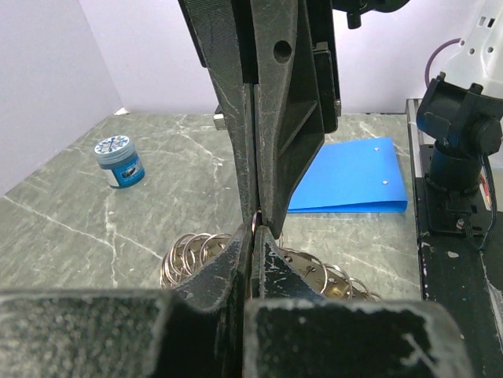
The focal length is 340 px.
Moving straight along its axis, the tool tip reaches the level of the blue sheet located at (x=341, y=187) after 0.23 m.
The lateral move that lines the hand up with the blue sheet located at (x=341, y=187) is 0.11 m to the right.
